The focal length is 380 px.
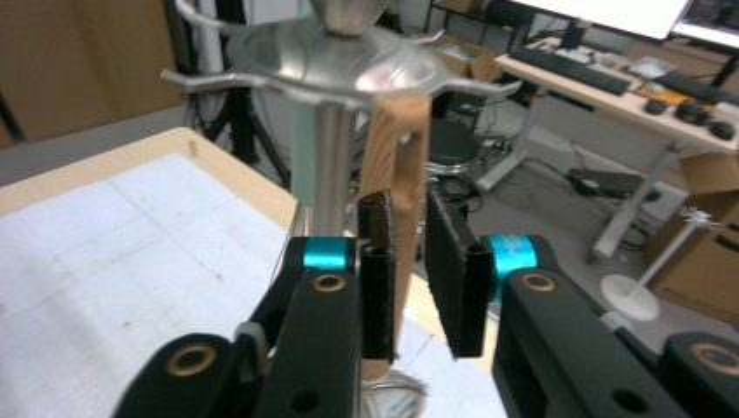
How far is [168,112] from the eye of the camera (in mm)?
2068

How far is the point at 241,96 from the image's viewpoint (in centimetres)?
155.4

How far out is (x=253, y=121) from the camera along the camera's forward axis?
1.62 metres

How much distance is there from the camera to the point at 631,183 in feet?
6.51

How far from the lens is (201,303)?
49.5 cm

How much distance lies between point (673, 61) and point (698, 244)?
3.523 feet

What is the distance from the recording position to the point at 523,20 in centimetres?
255.4

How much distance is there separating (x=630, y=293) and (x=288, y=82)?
1.67m

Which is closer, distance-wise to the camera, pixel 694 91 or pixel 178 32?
pixel 694 91

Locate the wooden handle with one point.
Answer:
(405, 138)

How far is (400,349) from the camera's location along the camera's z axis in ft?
1.56

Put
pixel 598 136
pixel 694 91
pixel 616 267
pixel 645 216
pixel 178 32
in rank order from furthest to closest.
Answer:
pixel 598 136 > pixel 178 32 > pixel 645 216 > pixel 616 267 > pixel 694 91

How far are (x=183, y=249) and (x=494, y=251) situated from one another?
571mm

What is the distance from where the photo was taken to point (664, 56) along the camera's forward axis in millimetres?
1857

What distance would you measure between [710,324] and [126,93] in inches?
107.28

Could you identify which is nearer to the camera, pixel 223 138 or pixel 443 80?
pixel 443 80

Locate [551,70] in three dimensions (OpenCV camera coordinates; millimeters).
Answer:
(680, -516, 1411)

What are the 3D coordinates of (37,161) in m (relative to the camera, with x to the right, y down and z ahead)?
(-1.436, -0.204, 1.624)
